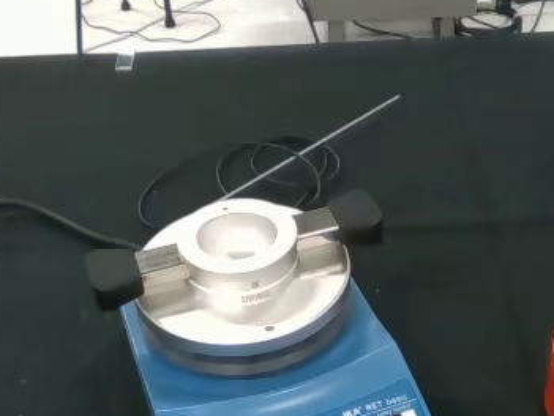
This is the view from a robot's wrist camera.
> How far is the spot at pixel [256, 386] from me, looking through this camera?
23.2 in
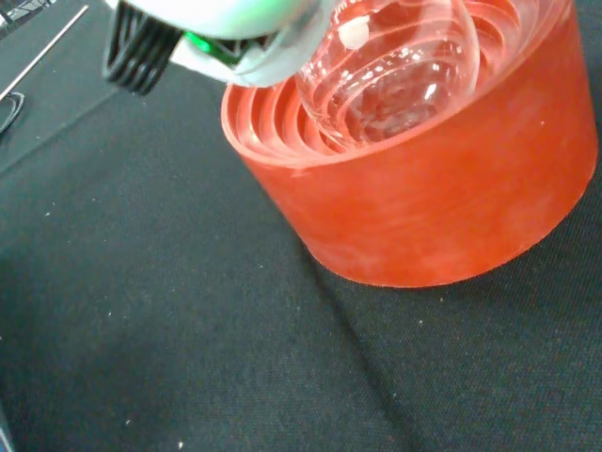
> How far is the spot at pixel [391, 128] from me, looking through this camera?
6.2 in
